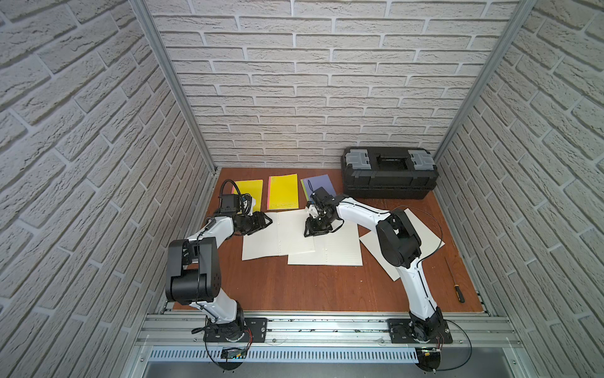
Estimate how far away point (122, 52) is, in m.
0.655
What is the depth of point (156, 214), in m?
0.817
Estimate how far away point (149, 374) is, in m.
0.698
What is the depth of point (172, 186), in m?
0.907
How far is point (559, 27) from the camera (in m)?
0.615
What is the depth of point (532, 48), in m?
0.696
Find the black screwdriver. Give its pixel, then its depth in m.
(458, 292), 0.831 m
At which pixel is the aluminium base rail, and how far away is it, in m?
(285, 330), 0.772 m
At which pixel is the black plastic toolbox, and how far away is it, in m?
(368, 172), 0.987 m
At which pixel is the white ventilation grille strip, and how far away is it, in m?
(203, 355), 0.713 m
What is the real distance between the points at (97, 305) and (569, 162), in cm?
127.9
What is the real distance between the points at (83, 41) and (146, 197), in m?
0.438
